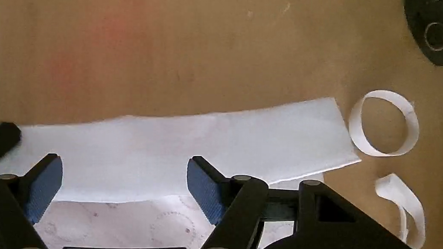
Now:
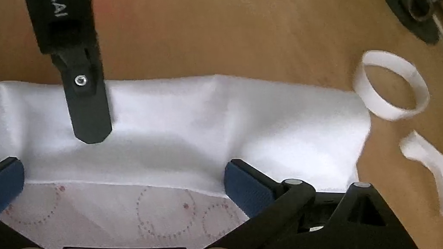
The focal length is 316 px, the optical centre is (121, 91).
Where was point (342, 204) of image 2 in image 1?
on the gripper
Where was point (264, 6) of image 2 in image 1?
[279, 27]
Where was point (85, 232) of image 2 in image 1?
[111, 247]
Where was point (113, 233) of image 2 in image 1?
[131, 248]
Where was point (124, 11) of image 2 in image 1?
[143, 33]
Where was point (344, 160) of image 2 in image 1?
hidden
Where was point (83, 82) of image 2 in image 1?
moved
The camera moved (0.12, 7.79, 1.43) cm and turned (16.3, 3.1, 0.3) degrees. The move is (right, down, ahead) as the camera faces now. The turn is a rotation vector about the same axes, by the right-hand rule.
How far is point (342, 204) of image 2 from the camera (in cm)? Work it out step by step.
In image 1: it moves with the camera, so can't triangulate
Depth by eye ~ 6.6 cm
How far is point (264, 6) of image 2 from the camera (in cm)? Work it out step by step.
In image 1: (279, 27)
Lens distortion: too large to triangulate
Depth by eye ~ 21.2 cm
